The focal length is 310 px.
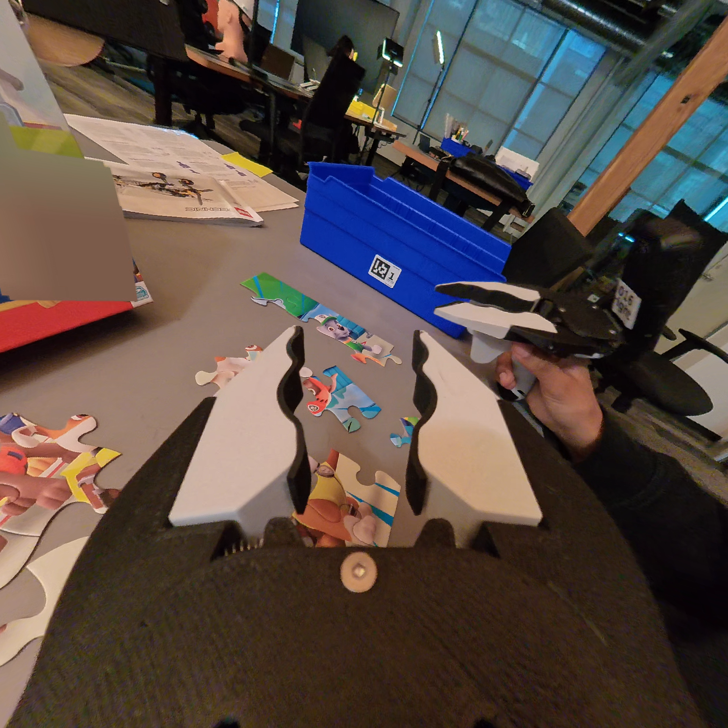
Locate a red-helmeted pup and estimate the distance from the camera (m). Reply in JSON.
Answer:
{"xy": [339, 397], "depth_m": 0.259}

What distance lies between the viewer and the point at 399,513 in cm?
20.6

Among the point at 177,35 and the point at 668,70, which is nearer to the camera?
the point at 177,35

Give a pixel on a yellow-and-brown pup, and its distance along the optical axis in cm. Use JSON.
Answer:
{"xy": [346, 500], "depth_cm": 19.8}

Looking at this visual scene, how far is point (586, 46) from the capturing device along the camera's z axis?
470.6 centimetres

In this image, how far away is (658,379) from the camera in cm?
127.1

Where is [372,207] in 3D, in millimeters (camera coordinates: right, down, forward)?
(11, -188, 368)

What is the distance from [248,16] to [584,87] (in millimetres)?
5686

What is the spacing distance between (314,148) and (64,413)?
8.212 ft

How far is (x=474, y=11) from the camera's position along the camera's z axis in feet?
16.191

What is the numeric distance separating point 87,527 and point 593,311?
1.280 feet

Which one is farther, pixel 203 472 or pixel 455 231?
pixel 455 231

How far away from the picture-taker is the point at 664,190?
431.3 centimetres

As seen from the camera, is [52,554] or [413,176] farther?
[413,176]

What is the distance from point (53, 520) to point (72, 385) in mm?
80

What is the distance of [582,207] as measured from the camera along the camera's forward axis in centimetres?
220.7

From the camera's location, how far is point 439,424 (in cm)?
8.4

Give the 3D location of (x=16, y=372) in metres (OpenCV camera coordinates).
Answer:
(-0.200, 0.005, 0.176)

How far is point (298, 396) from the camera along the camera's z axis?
10.3cm
